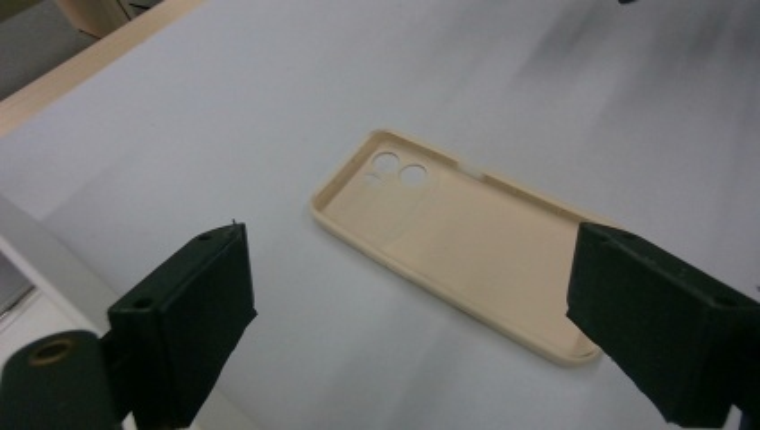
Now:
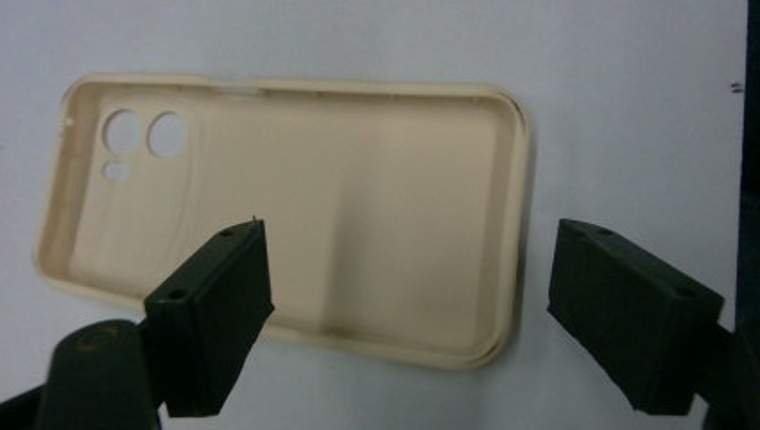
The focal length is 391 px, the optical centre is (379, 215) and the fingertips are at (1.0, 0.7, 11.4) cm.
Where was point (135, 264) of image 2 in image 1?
[363, 229]
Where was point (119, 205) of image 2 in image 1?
[366, 196]
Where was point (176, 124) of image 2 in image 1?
[420, 173]
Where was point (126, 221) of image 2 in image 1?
[367, 206]
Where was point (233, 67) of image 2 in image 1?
[470, 160]
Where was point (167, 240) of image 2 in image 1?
[389, 226]
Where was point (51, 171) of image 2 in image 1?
[340, 161]
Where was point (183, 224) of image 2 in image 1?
[403, 223]
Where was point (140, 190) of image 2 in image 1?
[382, 195]
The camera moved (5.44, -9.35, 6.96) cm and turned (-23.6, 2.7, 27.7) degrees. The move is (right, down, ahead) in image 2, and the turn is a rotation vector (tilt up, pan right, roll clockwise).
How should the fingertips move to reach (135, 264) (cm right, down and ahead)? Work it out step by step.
Same point in image 1: (363, 229)
Lens distortion: small
Corrected for the turn = (363, 229) rotated by (23.6, -2.7, -27.7) degrees = (312, 78)
Shift in y = 78 − 264 = -186 px
Pixels from centre = 78 − 215 = -137 px
Depth = (focal length × move down − pixels from centre × move ahead) / shift = (391 × (-9.35) − (-137) × 6.96) / (-186) = (-3655.85 − (-953.52)) / (-186) = -2702.33 / (-186) = 14.5 cm
Right of the camera = (x − centre x) × depth / focal length = (135 − 379) × 14.5 / 391 = -9.0 cm
Down from the camera = (y − centre y) × depth / focal length = (264 − 215) × 14.5 / 391 = 1.8 cm
From the fingertips = (right, down, depth) − fingertips = (-9.0, 1.8, 14.5) − (1.0, 0.7, 11.4) = (-10.0, 1.1, 3.1) cm
Between the fingers? no
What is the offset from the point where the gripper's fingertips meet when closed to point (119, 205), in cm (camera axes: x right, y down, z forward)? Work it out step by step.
Same point in image 1: (366, 196)
Lens distortion: small
Corrected for the turn = (366, 196) rotated by (23.6, -2.7, -27.7) degrees = (296, 42)
Shift in x = 296 − 119 = 177 px
Pixels from centre = 296 − 379 = -83 px
Depth = (focal length × move right − pixels from centre × move ahead) / shift = (391 × 5.44 − (-83) × 6.96) / 177 = (2127.04 − (-577.68)) / 177 = 2704.72 / 177 = 15.3 cm
Right of the camera = (x − centre x) × depth / focal length = (119 − 379) × 15.3 / 391 = -10.2 cm
Down from the camera = (y − centre y) × depth / focal length = (205 − 215) × 15.3 / 391 = -0.4 cm
From the fingertips = (right, down, depth) − fingertips = (-10.2, -0.4, 15.3) − (1.0, 0.7, 11.4) = (-11.2, -1.1, 3.9) cm
Between the fingers? no
